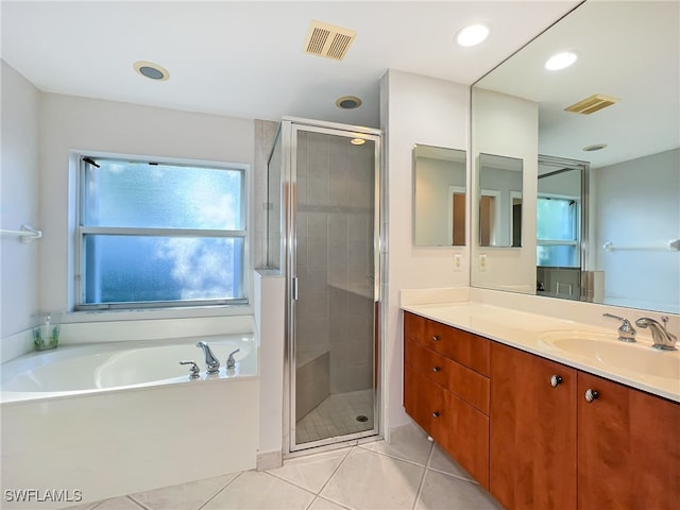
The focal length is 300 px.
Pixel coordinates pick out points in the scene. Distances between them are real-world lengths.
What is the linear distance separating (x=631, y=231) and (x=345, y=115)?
2.05 m

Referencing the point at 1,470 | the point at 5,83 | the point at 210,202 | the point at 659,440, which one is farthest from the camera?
the point at 210,202

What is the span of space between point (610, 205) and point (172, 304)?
9.73 feet

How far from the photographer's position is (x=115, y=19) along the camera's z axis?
1.51 metres

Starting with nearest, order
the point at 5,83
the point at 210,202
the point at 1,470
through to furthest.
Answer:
the point at 1,470 → the point at 5,83 → the point at 210,202

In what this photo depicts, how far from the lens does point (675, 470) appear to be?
2.43ft

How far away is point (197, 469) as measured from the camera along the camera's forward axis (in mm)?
1628

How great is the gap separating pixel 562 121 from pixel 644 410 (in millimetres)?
1442

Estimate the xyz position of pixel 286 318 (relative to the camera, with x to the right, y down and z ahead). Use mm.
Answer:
(-317, 373, 1793)

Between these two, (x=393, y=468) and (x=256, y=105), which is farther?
(x=256, y=105)

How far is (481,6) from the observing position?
1.43 meters

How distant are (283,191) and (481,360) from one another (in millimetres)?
1377

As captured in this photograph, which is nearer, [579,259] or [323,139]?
[579,259]

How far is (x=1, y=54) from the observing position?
70.4 inches

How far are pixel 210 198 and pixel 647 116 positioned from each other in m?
2.82

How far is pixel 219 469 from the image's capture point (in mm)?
1655

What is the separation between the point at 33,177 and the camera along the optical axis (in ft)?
6.94

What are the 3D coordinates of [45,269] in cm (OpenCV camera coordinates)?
(-214, 10, 221)

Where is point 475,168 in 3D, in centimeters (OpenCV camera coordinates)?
(95, -61, 212)

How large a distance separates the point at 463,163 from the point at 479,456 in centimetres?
173

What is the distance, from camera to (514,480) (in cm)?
117

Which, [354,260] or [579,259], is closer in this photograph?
[579,259]

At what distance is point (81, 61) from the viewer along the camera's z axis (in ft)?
6.04
